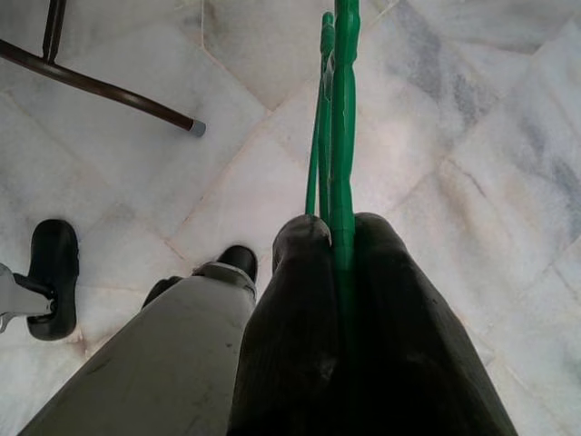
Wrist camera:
[INFO] est. distance the point at column 403, row 48 to the grey marble floor seen at column 472, row 126: 19.2 cm
[INFO] the point at column 44, row 252 distance from the point at column 16, row 265: 7.0 cm
[INFO] measured distance the point at column 353, row 31 to the point at column 18, row 418: 78.4 cm
[INFO] depth to the grey marble floor seen at column 472, row 126: 67.3 cm
[INFO] the point at column 548, row 34–the point at column 542, row 166 distance: 25.5 cm
[INFO] camera range to the point at column 542, row 166: 68.1 cm
